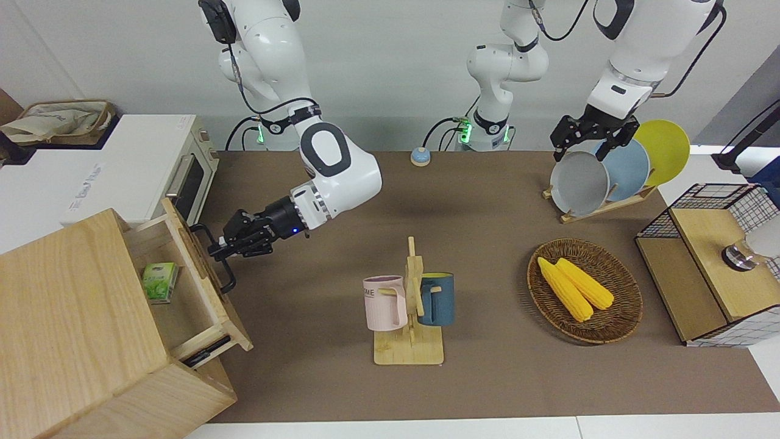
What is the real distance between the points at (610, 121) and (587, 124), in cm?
4.2
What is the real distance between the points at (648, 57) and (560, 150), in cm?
22.7
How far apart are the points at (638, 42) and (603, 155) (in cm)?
26.3
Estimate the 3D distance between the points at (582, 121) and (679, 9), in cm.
22.5
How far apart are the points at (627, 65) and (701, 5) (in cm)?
10.6
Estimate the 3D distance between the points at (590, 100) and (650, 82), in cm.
8.8
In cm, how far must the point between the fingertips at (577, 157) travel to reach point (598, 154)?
4.4
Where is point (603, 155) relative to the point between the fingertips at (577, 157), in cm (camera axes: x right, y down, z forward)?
4.6, -0.1, -1.7
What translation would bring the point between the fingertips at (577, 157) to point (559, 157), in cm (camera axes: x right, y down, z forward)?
-4.7, 0.2, -2.2
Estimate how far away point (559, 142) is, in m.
0.728
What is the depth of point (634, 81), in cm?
59.0
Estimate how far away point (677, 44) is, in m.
0.536
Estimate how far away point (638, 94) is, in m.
0.592
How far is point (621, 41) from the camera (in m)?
0.589
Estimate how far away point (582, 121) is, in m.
0.703
